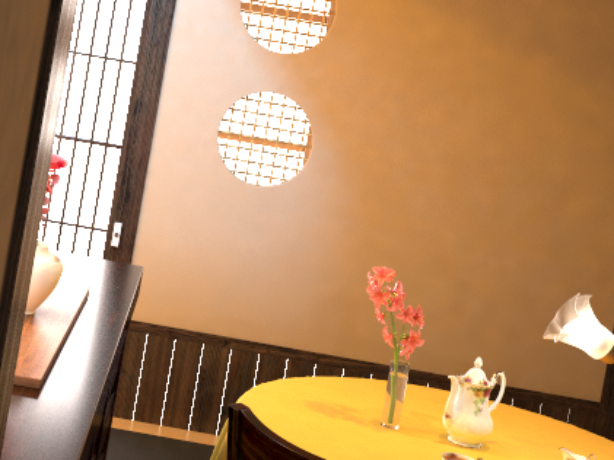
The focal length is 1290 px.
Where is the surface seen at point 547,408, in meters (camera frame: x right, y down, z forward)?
(1.05, 0.77, 5.96)

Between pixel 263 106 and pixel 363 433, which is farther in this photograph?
pixel 263 106

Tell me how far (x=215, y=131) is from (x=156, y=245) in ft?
1.86

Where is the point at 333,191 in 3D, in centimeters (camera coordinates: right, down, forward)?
(11, -17, 576)

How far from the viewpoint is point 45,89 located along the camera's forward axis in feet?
5.61

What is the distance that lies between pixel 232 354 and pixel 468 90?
156 cm

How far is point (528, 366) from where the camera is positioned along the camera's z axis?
5.93m

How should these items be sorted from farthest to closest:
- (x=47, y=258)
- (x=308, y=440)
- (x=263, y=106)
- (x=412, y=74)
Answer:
1. (x=263, y=106)
2. (x=412, y=74)
3. (x=308, y=440)
4. (x=47, y=258)

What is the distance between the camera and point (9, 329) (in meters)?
1.78

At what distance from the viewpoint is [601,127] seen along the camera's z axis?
19.0 feet

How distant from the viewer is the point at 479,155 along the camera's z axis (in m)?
5.79

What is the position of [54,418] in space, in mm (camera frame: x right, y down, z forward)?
(-469, 350, 2426)

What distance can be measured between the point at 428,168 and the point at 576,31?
885 mm

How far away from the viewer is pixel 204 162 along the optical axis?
18.7 feet

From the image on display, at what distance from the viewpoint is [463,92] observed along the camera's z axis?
18.8 feet

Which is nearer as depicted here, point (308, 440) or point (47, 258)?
point (47, 258)

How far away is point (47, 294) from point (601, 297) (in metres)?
3.40

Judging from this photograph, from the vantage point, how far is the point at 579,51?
575cm

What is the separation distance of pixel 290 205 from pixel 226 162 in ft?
35.3

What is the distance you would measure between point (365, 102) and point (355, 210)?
1.57 ft

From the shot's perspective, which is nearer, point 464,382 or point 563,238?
point 464,382

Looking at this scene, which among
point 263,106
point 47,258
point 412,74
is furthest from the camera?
point 263,106

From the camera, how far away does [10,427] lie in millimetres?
2327
